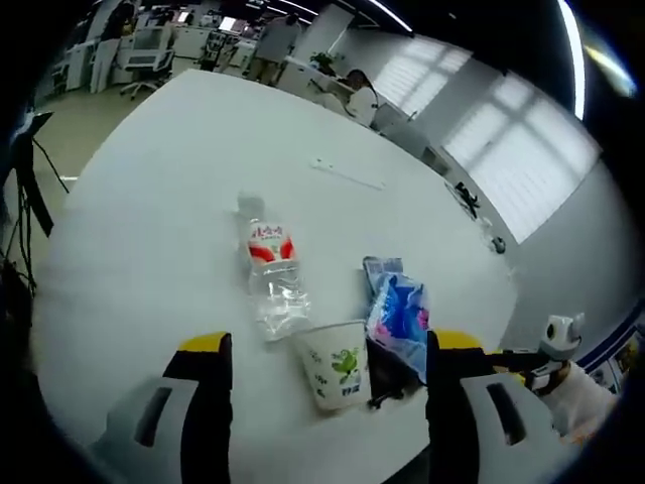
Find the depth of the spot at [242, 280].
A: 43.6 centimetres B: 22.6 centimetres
B
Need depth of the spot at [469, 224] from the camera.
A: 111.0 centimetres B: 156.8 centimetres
A
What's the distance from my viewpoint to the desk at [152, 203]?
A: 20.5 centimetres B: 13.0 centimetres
A
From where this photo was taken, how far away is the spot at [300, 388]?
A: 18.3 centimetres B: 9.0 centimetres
A
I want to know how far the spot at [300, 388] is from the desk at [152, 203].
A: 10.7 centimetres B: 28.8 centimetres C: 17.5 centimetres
B
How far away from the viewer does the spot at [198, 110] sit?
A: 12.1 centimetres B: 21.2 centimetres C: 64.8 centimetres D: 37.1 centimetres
D
